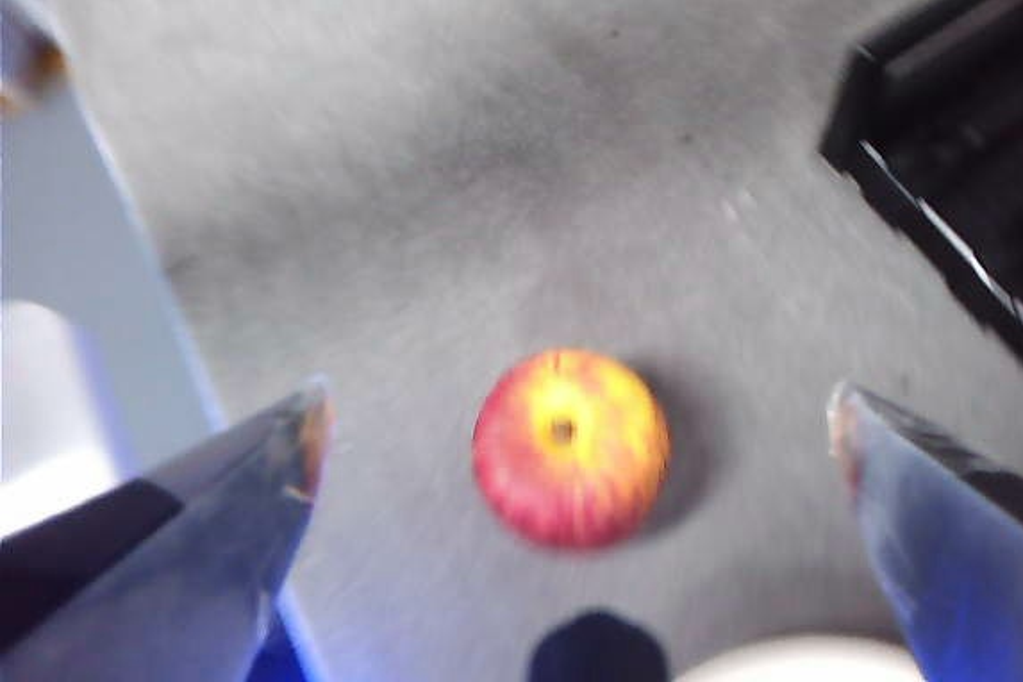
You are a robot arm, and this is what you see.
To grasp the apple, what opening width is needed? Measure in mm. Number only.
Answer:
68
depth from camera for the apple
Measure in mm. Number only.
Answer:
271
The rack is how far from the camera? Measure in mm. Number only.
Answer:
341
